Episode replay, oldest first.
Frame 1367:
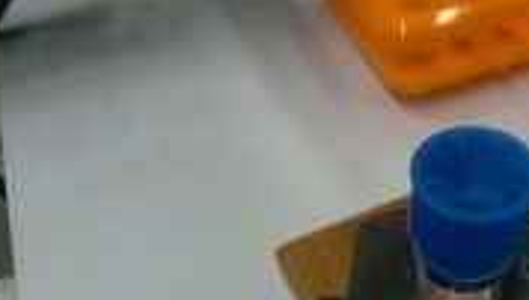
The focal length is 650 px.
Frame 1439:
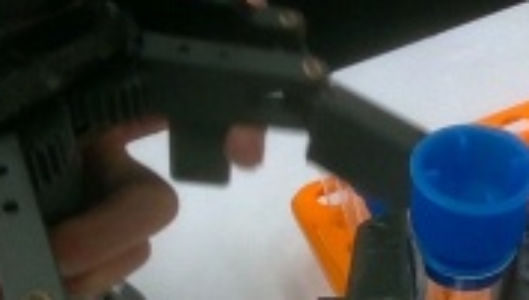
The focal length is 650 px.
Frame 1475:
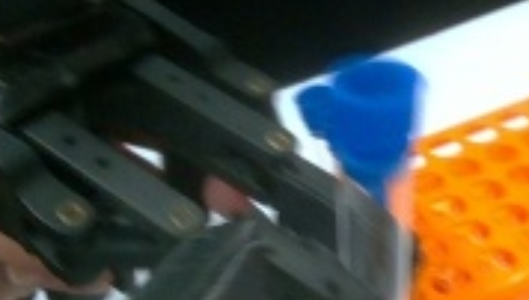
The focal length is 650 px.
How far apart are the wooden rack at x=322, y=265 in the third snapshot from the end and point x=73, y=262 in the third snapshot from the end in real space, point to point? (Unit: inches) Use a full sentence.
The distance from the wooden rack at x=322, y=265 in the third snapshot from the end to point x=73, y=262 in the third snapshot from the end is 6.5 in.
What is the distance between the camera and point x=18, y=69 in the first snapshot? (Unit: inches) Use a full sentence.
The distance between the lens and point x=18, y=69 in the first snapshot is 15.6 in.
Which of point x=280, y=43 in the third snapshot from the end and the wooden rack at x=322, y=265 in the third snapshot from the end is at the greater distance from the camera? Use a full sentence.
Of point x=280, y=43 in the third snapshot from the end and the wooden rack at x=322, y=265 in the third snapshot from the end, the one sitting further away is point x=280, y=43 in the third snapshot from the end.
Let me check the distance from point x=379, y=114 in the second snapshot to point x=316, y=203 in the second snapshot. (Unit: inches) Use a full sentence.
The distance from point x=379, y=114 in the second snapshot to point x=316, y=203 in the second snapshot is 6.5 in.
